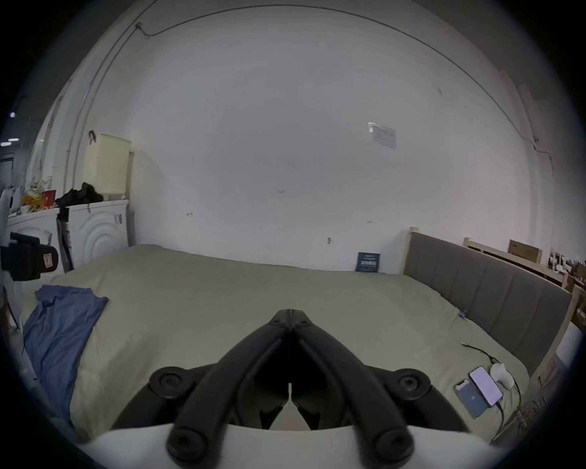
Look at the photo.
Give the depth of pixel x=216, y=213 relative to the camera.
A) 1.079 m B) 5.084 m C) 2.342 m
A) 1.079 m
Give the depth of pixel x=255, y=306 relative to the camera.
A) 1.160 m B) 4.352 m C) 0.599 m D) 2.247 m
C) 0.599 m
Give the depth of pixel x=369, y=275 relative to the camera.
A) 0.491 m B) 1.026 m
B) 1.026 m
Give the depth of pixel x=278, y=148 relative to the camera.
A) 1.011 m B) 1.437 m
A) 1.011 m
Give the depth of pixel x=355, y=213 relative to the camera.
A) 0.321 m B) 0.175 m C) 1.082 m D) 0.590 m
C) 1.082 m
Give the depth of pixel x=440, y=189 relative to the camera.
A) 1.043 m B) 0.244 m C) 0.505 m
A) 1.043 m
